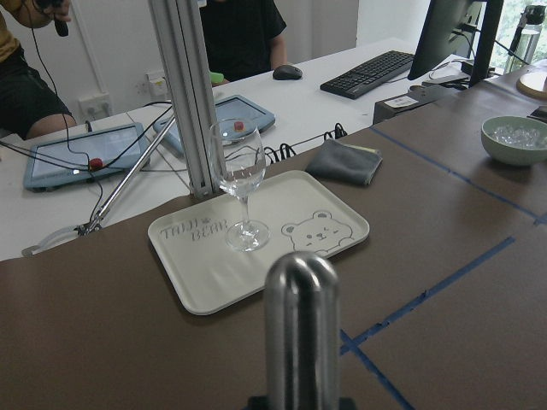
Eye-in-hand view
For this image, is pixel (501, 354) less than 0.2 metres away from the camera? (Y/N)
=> N.
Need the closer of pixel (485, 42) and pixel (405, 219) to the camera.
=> Pixel (405, 219).
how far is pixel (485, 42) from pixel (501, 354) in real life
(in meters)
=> Around 0.950 metres.
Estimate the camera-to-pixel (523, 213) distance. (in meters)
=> Around 0.604 metres.
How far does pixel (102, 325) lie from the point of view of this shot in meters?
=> Around 0.497 metres.
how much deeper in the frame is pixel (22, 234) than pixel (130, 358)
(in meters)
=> Around 0.312 metres.
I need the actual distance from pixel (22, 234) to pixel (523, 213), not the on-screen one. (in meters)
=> Around 0.888 metres.
